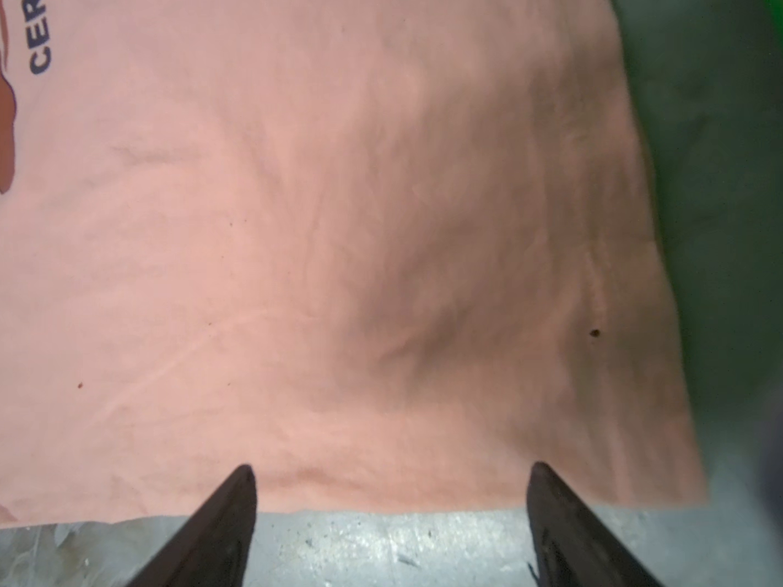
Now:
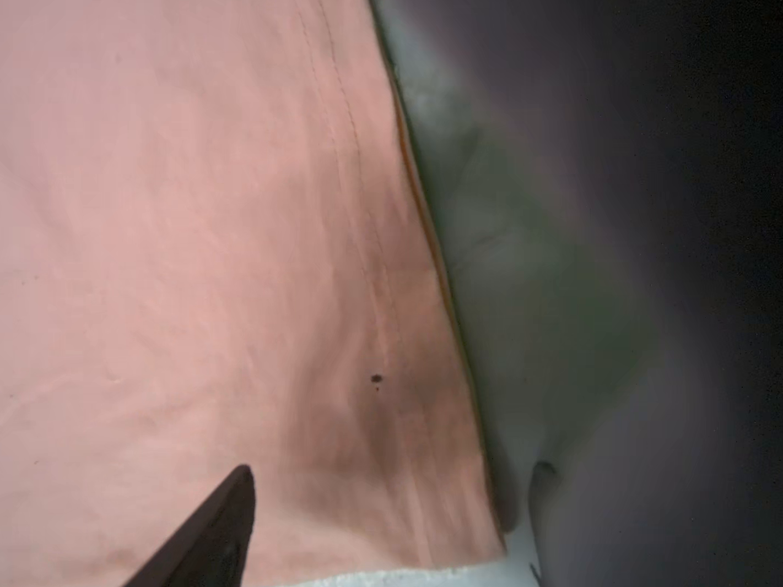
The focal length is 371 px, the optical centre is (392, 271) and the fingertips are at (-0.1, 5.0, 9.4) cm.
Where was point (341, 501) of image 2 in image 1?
[543, 440]
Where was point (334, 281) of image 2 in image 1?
[549, 244]
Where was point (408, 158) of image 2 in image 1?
[641, 139]
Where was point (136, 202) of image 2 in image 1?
[350, 159]
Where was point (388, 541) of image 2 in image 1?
[589, 478]
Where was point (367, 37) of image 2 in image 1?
[606, 25]
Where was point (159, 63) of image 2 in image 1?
[385, 36]
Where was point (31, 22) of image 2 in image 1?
out of view
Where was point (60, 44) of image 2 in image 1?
[286, 14]
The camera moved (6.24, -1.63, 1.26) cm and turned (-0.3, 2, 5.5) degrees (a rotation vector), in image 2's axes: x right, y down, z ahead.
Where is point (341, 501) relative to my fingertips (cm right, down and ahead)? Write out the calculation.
Same point in image 1: (543, 440)
Lens distortion: small
Without the rotation = (543, 440) rotated by (0.3, -2, -5.5) degrees = (543, 421)
Disparity in x = 543 - 341 = 202 px
Pixels from centre = 543 - 392 = 151 px
Depth = (focal length * move right - pixels from centre * move ahead) / disparity = (371 * 6.24 - 151 * 1.26) / 202 = (2315.04 - 190.26) / 202 = 2124.78 / 202 = 10.5 cm
Right of the camera: about -1.4 cm
Down from the camera: about 6.1 cm
Offset = (right, down, depth) - fingertips = (-1.4, 6.1, 10.5) - (-0.1, 5.0, 9.4) = (-1.3, 1.1, 1.1) cm
Would the fingertips close on that exact spot? maybe
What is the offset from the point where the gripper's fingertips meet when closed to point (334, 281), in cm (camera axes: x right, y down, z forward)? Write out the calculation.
Same point in image 1: (549, 244)
Lens distortion: small
Without the rotation = (549, 244) rotated by (0.3, -2, -5.5) degrees = (531, 228)
Disparity in x = 531 - 334 = 197 px
Pixels from centre = 531 - 392 = 139 px
Depth = (focal length * move right - pixels from centre * move ahead) / disparity = (371 * 6.24 - 139 * 1.26) / 197 = (2315.04 - 175.14) / 197 = 2139.9 / 197 = 10.9 cm
Right of the camera = (x - centre x) * depth / focal length = (334 - 392) * 10.9 / 371 = -1.7 cm
Down from the camera = (y - centre y) * depth / focal length = (281 - 271) * 10.9 / 371 = 0.3 cm
Offset = (right, down, depth) - fingertips = (-1.7, 0.3, 10.9) - (-0.1, 5.0, 9.4) = (-1.6, -4.7, 1.5) cm
Would the fingertips close on that exact spot? no
